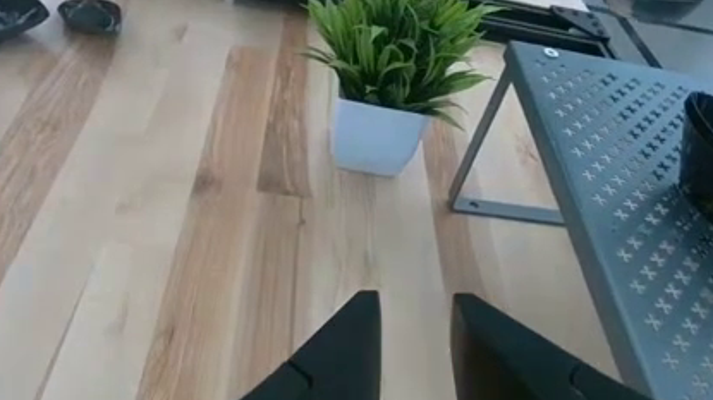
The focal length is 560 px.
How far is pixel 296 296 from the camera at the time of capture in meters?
0.344

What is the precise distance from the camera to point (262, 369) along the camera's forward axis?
0.998 feet

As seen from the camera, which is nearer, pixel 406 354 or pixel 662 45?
pixel 406 354

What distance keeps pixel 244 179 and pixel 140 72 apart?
0.156m

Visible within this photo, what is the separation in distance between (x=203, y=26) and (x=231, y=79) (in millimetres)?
96

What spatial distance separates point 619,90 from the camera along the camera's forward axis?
0.327 metres

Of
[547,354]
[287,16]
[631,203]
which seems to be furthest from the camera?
[287,16]

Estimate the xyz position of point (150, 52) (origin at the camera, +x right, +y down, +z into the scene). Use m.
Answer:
(-0.185, -0.133, 0.506)

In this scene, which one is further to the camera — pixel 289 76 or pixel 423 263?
pixel 289 76

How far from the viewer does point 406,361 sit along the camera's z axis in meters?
0.325

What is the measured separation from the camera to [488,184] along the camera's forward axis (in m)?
0.462

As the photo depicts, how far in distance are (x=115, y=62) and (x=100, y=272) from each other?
0.229m

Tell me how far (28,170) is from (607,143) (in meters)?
0.362

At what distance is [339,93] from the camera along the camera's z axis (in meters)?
0.389

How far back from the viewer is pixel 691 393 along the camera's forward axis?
181mm

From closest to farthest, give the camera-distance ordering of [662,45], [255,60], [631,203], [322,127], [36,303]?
[631,203], [36,303], [322,127], [255,60], [662,45]

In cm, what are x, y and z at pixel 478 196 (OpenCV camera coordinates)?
(9.8, -0.2, 44.7)

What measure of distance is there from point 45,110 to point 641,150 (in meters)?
0.407

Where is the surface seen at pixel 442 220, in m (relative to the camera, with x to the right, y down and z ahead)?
(0.065, 0.016, 0.419)

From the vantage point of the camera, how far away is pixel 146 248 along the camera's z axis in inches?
13.72

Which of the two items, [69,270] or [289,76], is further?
[289,76]

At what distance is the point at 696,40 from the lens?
10.019 ft

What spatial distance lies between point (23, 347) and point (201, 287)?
97mm
